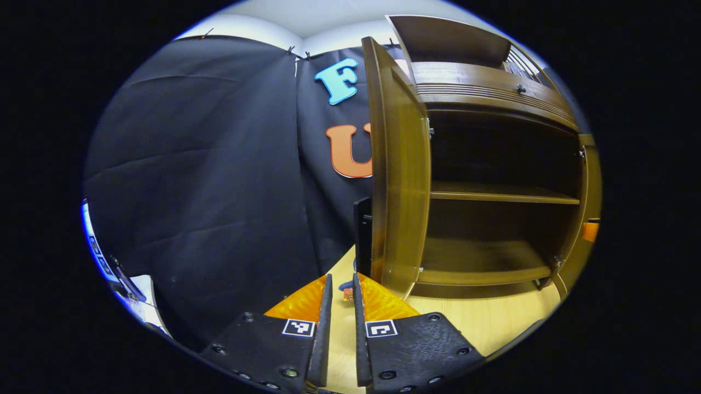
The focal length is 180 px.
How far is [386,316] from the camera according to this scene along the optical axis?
0.07 meters

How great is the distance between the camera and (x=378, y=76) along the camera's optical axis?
9.7cm

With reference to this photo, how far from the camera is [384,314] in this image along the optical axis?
75 millimetres

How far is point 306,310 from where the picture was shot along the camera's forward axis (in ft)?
0.26

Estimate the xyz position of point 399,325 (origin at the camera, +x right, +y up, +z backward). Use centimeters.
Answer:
(2.4, -6.8, -5.9)

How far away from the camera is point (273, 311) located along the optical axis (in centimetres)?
7.3

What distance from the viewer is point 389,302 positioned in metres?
0.09

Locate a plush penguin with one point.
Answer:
(345, 285)

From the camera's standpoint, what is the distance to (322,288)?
0.11 m

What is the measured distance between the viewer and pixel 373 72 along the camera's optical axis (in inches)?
3.83
